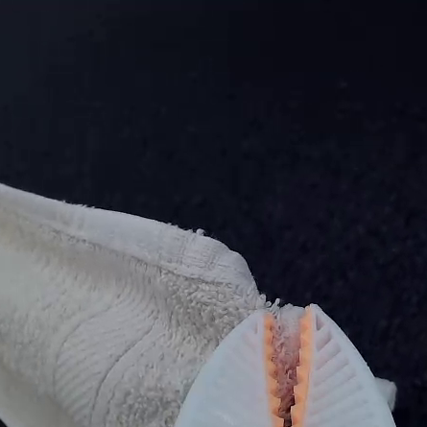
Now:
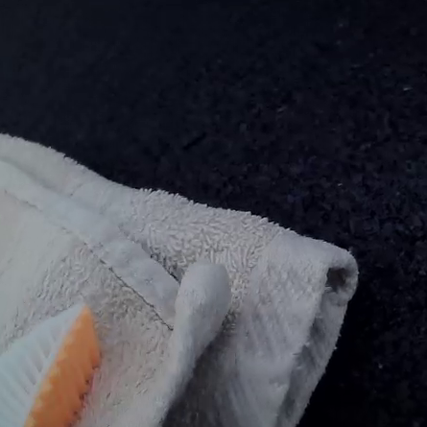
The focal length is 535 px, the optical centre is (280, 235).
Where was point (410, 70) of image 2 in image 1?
out of view
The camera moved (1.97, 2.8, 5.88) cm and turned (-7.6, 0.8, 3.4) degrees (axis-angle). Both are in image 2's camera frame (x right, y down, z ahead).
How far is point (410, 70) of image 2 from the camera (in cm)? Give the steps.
Same point in image 1: out of view, so can't triangulate
Depth by eye: about 14.9 cm
